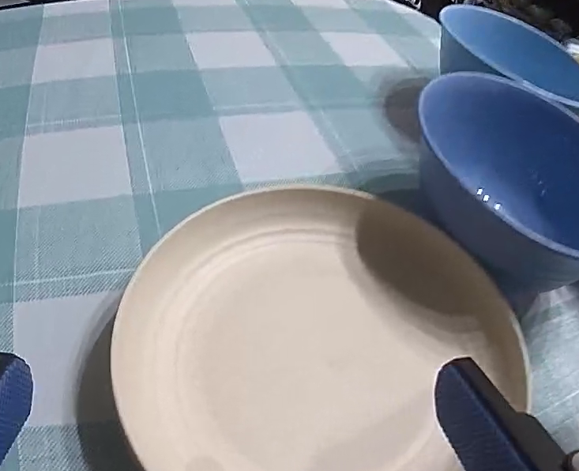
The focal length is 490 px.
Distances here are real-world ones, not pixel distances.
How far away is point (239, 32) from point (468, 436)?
557mm

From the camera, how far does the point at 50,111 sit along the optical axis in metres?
0.398

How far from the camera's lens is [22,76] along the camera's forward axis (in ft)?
1.412

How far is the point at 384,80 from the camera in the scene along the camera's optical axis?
53.9 cm

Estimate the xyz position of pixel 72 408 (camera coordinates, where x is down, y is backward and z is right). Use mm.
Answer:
(98, -237, -117)

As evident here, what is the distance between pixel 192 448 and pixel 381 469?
4.02 inches

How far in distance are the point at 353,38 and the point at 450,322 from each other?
0.438 m

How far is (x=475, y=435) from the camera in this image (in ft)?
0.298

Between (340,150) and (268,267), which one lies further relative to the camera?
(340,150)

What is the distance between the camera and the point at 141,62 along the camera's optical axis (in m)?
0.478

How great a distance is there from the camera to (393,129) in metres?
0.472

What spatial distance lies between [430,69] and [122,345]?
522mm

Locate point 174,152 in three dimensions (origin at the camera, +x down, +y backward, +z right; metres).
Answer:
(-0.068, -0.389, -0.095)

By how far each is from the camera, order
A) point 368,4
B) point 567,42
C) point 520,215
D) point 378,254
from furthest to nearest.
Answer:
point 567,42 > point 368,4 > point 520,215 > point 378,254

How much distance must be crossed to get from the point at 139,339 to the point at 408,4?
2156 millimetres

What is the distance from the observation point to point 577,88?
1.519 feet

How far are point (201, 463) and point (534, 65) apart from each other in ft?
1.817

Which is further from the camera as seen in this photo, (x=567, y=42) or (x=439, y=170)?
(x=567, y=42)

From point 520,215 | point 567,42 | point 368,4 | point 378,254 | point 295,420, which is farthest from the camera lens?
point 567,42

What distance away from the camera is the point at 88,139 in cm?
38.2

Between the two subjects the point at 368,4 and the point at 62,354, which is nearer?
the point at 62,354

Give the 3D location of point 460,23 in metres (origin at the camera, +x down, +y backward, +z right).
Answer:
(-0.237, -0.492, 0.201)

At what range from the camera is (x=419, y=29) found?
68.0cm
